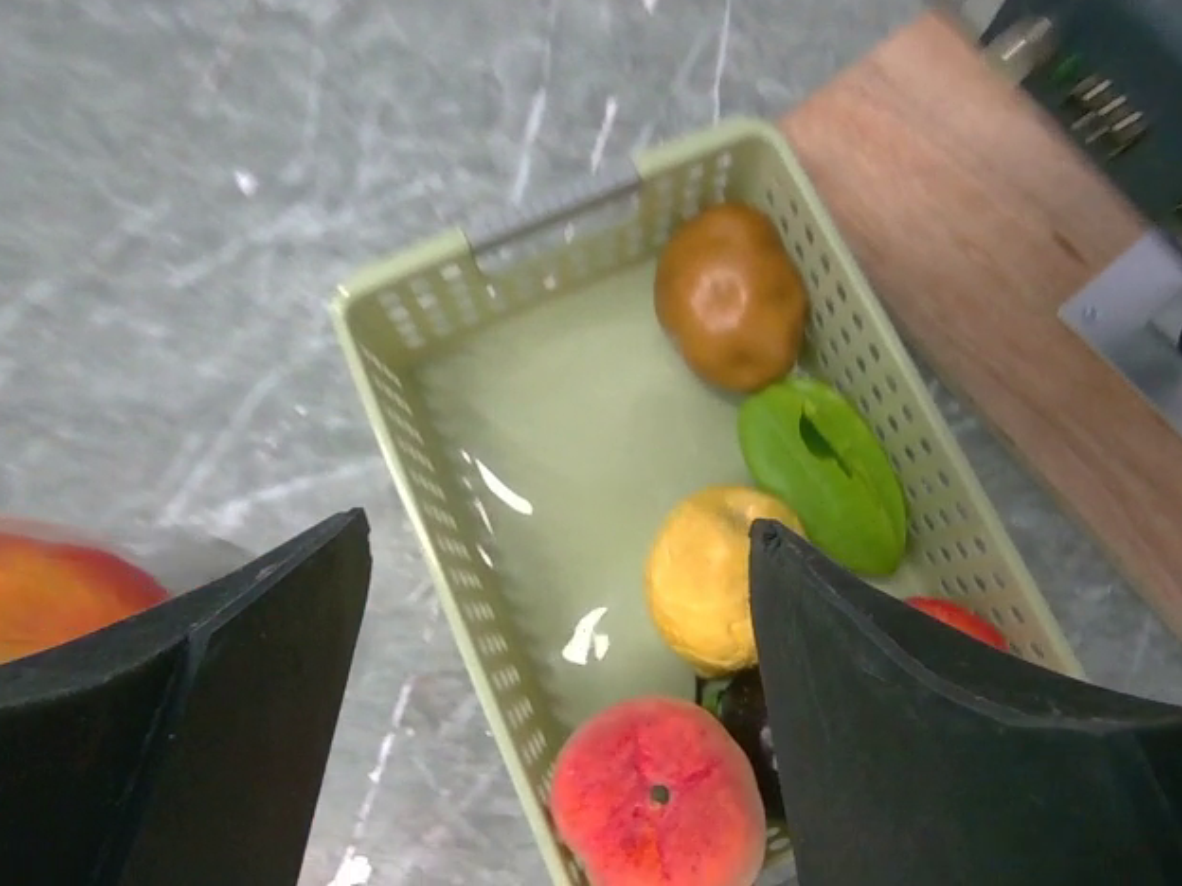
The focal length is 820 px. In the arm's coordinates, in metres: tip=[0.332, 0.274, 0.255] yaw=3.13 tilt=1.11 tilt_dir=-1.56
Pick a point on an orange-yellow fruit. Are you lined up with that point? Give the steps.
Orange-yellow fruit: at (696, 580)
Spot straight below the gripper: (594, 595)
Offset right in the picture ~ 0.043 m
Offset up in the picture ~ 0.002 m
Picture right, in the arm's axes = (cos(yaw), sin(yaw)) = (cos(3.13), sin(3.13)) = (-1.000, 0.012)
Picture up, in the arm's axes = (-sin(yaw), cos(yaw)) = (-0.012, -1.000)
Move = offset right * picture right + offset up * picture up = 0.043 * (-1.000, 0.012) + 0.002 * (-0.012, -1.000) = (-0.043, -0.001) m
New position = tip + move = (0.332, 0.274) + (-0.043, -0.001) = (0.289, 0.273) m
Length of the move = sqrt((-0.043)**2 + (-0.001)**2) = 0.043 m
Lined up (within 0.02 m)? 0.043 >= 0.02, so no
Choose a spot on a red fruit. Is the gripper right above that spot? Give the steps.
Red fruit: at (4, 595)
Spot straight below the gripper: (594, 595)
Offset right in the picture ~ -0.205 m
Offset up in the picture ~ -0.006 m
Picture right, in the arm's axes = (cos(yaw), sin(yaw)) = (cos(3.13), sin(3.13)) = (-1.000, 0.012)
Picture up, in the arm's axes = (-sin(yaw), cos(yaw)) = (-0.012, -1.000)
Move = offset right * picture right + offset up * picture up = -0.205 * (-1.000, 0.012) + (-0.006) * (-0.012, -1.000) = (0.205, 0.004) m
New position = tip + move = (0.332, 0.274) + (0.205, 0.004) = (0.537, 0.278) m
Length of the move = sqrt(0.205**2 + 0.004**2) = 0.205 m
Lined up (within 0.02 m)? 0.205 >= 0.02, so no
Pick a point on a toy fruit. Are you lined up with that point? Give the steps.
Toy fruit: at (656, 811)
Spot straight below the gripper: (594, 595)
Offset right in the picture ~ 0.024 m
Offset up in the picture ~ -0.079 m
Picture right, in the arm's axes = (cos(yaw), sin(yaw)) = (cos(3.13), sin(3.13)) = (-1.000, 0.012)
Picture up, in the arm's axes = (-sin(yaw), cos(yaw)) = (-0.012, -1.000)
Move = offset right * picture right + offset up * picture up = 0.024 * (-1.000, 0.012) + (-0.079) * (-0.012, -1.000) = (-0.023, 0.079) m
New position = tip + move = (0.332, 0.274) + (-0.023, 0.079) = (0.309, 0.353) m
Length of the move = sqrt((-0.023)**2 + 0.079**2) = 0.082 m
Lined up (within 0.02 m)? 0.082 >= 0.02, so no
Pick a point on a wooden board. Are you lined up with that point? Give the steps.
Wooden board: at (985, 224)
Spot straight below the gripper: (594, 595)
Offset right in the picture ~ 0.203 m
Offset up in the picture ~ 0.188 m
Picture right, in the arm's axes = (cos(yaw), sin(yaw)) = (cos(3.13), sin(3.13)) = (-1.000, 0.012)
Picture up, in the arm's axes = (-sin(yaw), cos(yaw)) = (-0.012, -1.000)
Move = offset right * picture right + offset up * picture up = 0.203 * (-1.000, 0.012) + 0.188 * (-0.012, -1.000) = (-0.205, -0.186) m
New position = tip + move = (0.332, 0.274) + (-0.205, -0.186) = (0.127, 0.088) m
Length of the move = sqrt((-0.205)**2 + (-0.186)**2) = 0.277 m
Lined up (within 0.02 m)? 0.277 >= 0.02, so no
